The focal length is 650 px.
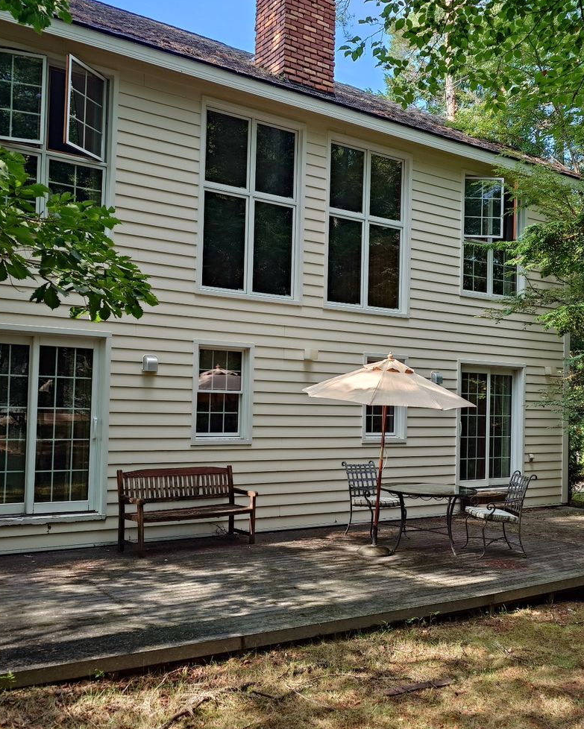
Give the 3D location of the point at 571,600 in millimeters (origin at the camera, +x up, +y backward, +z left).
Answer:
(-2336, -6285, -2767)

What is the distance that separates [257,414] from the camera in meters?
8.14

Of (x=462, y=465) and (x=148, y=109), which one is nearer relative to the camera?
(x=148, y=109)

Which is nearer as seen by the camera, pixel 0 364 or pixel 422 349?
pixel 0 364

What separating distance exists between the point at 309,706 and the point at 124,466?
418cm

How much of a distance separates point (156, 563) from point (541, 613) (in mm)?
3631

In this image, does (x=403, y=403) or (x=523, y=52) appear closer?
(x=403, y=403)

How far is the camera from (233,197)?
325 inches

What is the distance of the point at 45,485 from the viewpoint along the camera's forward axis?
7.00m

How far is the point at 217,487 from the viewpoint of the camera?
7.56 meters

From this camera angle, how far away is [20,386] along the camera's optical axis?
22.7 ft

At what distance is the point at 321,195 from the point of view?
886 centimetres

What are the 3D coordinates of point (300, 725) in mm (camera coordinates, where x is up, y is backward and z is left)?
(-1941, -3459, -49)

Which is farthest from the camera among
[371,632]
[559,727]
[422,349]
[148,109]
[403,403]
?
[422,349]

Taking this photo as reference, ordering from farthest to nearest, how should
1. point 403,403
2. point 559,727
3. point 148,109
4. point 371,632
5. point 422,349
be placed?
point 422,349 > point 148,109 > point 403,403 > point 371,632 > point 559,727

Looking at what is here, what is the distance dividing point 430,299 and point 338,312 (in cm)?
173

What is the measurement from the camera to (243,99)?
8.18 meters

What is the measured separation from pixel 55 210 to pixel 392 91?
14.2 ft

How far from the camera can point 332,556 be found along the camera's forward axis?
679cm

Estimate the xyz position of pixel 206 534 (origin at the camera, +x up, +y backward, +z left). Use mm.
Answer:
(-2023, -7775, 1008)

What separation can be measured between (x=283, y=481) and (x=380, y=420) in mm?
1904

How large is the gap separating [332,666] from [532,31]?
19.6ft

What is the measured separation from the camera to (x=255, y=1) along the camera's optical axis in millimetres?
9752
